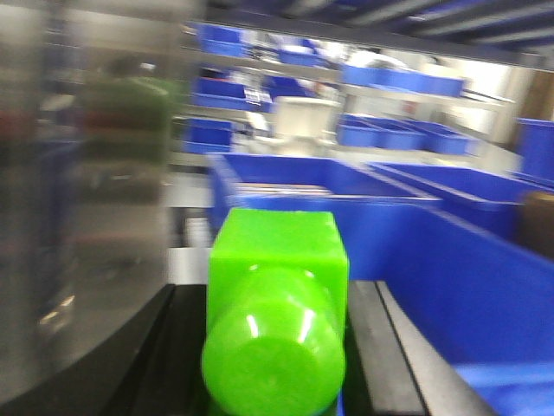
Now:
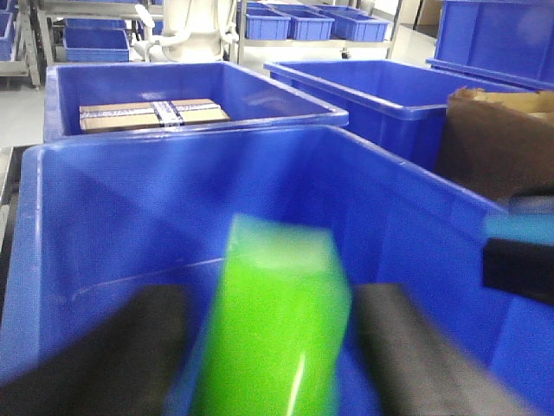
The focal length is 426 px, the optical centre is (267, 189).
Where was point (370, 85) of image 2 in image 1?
[453, 184]
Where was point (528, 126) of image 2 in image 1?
out of view
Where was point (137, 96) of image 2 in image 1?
[262, 178]
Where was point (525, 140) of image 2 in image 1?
out of view
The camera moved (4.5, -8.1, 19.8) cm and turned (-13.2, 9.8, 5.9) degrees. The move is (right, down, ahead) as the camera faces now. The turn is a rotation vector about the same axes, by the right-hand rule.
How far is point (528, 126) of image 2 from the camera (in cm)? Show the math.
In image 1: out of view, so can't triangulate
Depth by eye ~ 51.3 cm
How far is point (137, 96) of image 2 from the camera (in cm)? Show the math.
In image 1: (262, 178)
Lens distortion: small
Corrected for the turn = (262, 178) rotated by (13.2, -9.8, -5.9) degrees = (180, 81)
Disparity in x = 180 - 137 = 43 px
Pixels from centre = 180 - 267 = -87 px
Depth = (focal length * move right - pixels from centre * move ahead) / disparity = (426 * 4.5 - (-87) * 19.8) / 43 = (1917 - (-1722.6)) / 43 = 3639.6 / 43 = 84.6 cm
